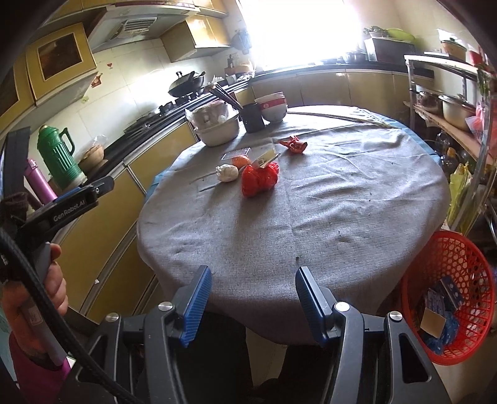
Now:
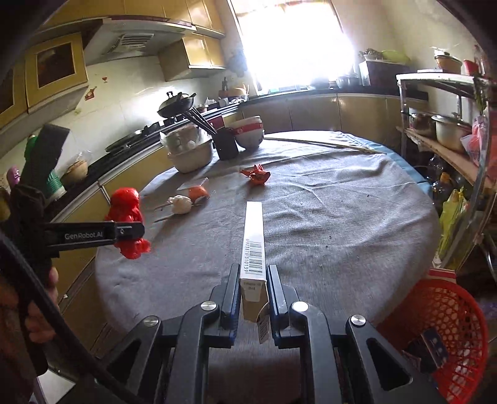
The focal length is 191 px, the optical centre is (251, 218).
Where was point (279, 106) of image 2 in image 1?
[289, 81]
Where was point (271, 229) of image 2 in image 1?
[321, 188]
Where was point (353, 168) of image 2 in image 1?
[376, 140]
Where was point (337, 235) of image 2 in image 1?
[375, 192]
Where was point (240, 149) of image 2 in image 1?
[265, 123]
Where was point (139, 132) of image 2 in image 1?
[157, 112]
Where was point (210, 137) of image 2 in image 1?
[237, 112]
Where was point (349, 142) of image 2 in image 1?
[367, 117]
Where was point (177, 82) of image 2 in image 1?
[183, 62]
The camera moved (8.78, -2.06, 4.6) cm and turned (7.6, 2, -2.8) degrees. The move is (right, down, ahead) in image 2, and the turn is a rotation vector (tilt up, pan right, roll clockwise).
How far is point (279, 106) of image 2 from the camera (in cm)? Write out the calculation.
In image 1: (289, 81)
Lens distortion: too large to triangulate
Estimated depth: about 143.5 cm
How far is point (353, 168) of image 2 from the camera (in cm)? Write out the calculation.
In image 1: (376, 140)
Lens distortion: too large to triangulate
Estimated depth: about 38.2 cm
